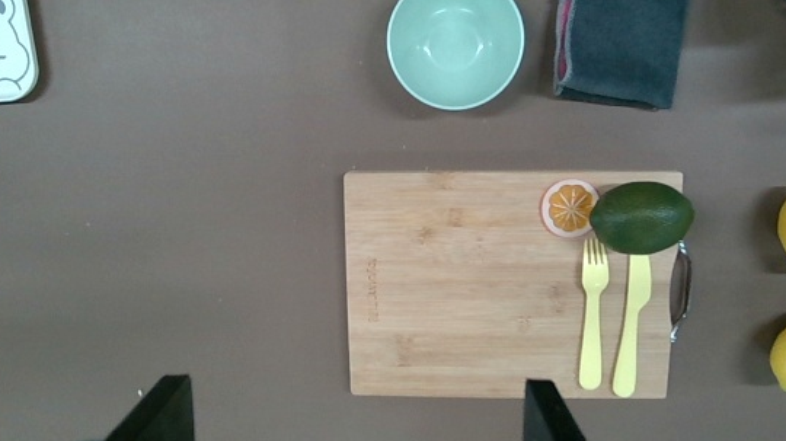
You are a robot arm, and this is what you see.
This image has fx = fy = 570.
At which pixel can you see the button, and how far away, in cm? This image doesn't seem to have a button in it.
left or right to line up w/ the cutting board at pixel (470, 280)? right
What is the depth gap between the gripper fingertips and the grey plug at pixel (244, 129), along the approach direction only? I don't see a grey plug.
